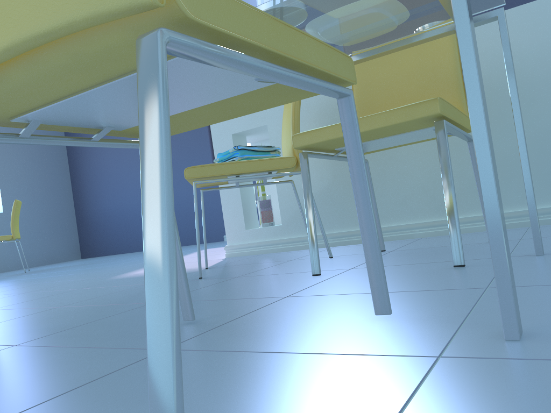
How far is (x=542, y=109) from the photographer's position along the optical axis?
1711 millimetres

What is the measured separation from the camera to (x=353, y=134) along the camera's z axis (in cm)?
67

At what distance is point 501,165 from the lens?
179 centimetres

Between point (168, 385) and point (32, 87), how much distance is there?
0.34m

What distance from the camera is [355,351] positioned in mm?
549

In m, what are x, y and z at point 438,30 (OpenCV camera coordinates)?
(0.38, -0.42, 1.13)

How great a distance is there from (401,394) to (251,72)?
326 mm

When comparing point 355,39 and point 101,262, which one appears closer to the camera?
point 355,39

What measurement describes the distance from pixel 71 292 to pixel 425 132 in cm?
138

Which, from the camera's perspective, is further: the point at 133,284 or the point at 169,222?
the point at 133,284

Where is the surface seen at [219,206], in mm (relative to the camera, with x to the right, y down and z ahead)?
(-615, -3, 5265)

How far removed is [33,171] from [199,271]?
5.41 m

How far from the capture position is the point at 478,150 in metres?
0.51

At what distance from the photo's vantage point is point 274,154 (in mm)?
1779

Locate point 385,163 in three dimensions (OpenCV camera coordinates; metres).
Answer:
(0.47, -0.18, 2.02)

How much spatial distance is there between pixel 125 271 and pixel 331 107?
1.38 m

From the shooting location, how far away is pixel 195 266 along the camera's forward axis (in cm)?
219

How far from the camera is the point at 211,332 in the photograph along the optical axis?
76cm

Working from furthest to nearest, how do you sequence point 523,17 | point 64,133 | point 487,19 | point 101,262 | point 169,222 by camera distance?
point 64,133, point 101,262, point 523,17, point 487,19, point 169,222

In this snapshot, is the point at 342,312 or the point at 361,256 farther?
the point at 361,256

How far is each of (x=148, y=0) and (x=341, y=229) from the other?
1.86 meters

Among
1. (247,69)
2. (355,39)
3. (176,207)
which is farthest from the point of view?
(176,207)

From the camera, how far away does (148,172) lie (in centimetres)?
33
